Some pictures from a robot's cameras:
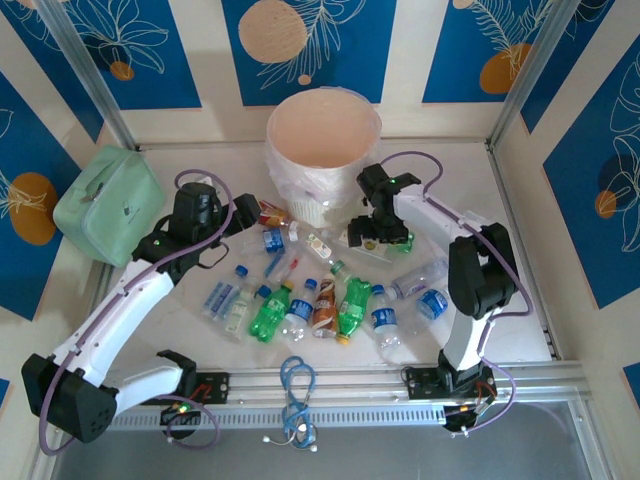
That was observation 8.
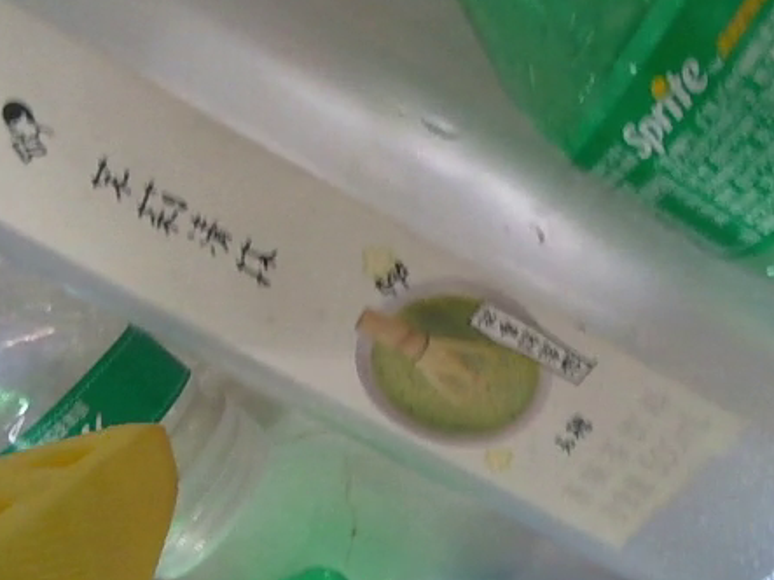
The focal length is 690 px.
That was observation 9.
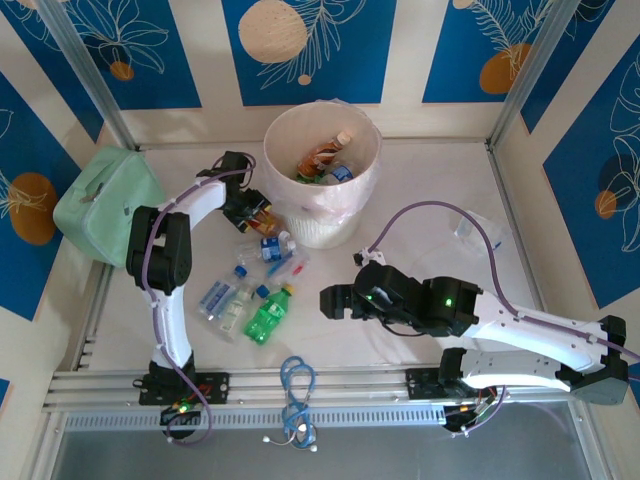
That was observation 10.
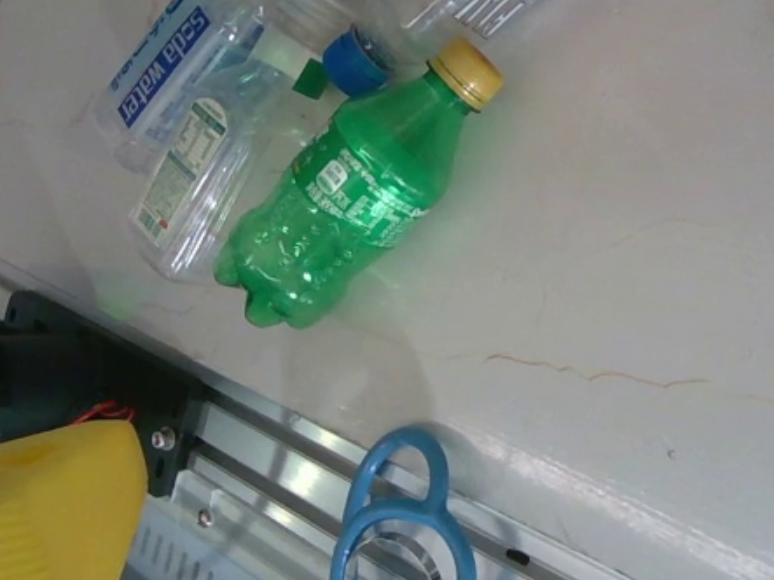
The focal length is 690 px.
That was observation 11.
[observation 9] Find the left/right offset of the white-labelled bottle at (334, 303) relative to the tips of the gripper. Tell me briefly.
Roughly 22 mm left for the white-labelled bottle at (334, 303).

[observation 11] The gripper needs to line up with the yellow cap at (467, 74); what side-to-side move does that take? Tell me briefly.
5 mm left.

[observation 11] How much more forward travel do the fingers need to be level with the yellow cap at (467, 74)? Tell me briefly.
About 214 mm, forward only.

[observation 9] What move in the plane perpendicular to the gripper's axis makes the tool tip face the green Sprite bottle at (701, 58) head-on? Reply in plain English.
28 mm right and 51 mm up to line up with the green Sprite bottle at (701, 58).

